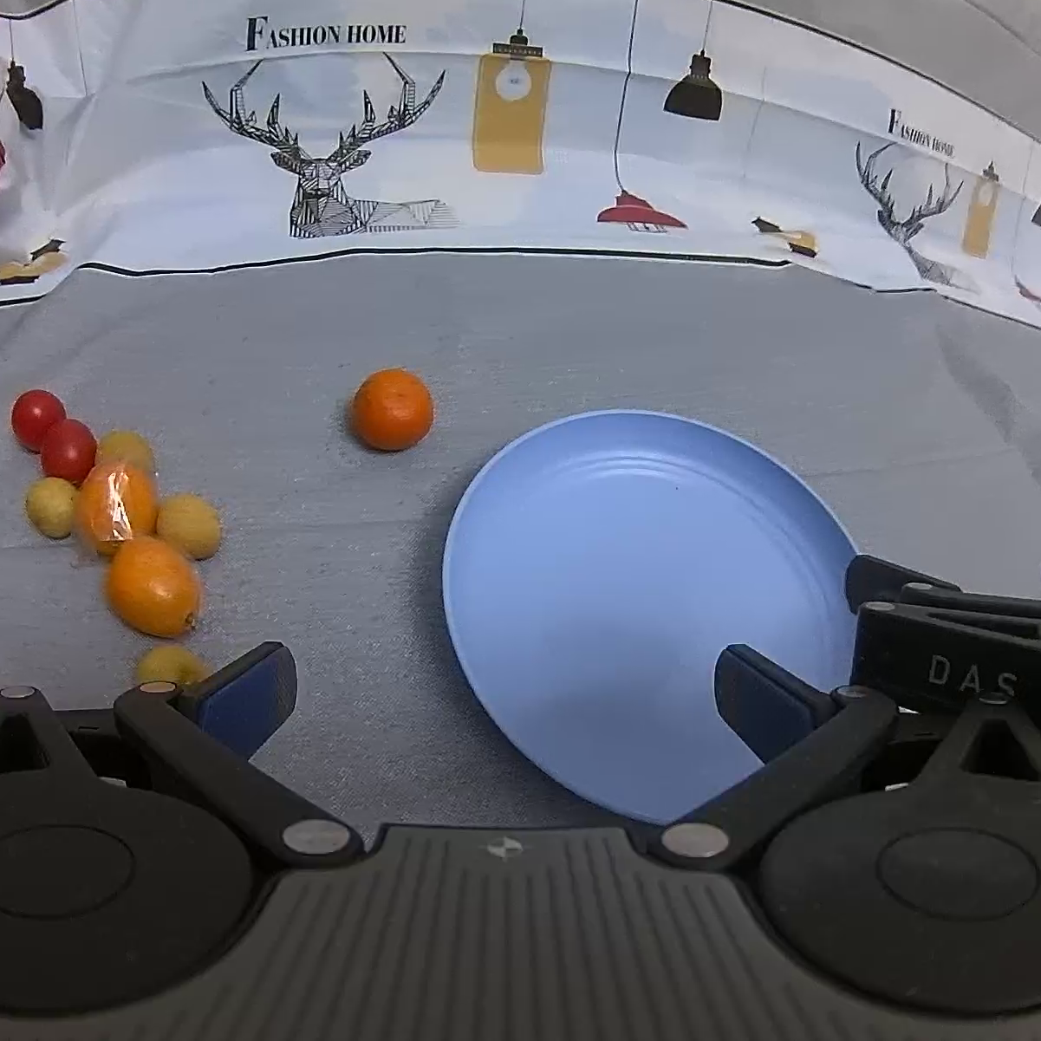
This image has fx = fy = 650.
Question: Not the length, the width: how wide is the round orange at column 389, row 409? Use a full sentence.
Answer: The width of the round orange at column 389, row 409 is 4.1cm.

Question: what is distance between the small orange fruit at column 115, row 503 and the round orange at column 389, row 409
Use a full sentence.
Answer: The distance from the small orange fruit at column 115, row 503 to the round orange at column 389, row 409 is 13.5cm.

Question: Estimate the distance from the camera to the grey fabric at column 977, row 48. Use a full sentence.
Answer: Seen from the camera, the grey fabric at column 977, row 48 lies at a depth of 47.2cm.

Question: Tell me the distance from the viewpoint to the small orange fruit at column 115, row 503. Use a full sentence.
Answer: Seen from the camera, the small orange fruit at column 115, row 503 lies at a depth of 23.3cm.

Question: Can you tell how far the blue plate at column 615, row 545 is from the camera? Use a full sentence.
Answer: From where the picture was taken, the blue plate at column 615, row 545 is about 29.7cm away.

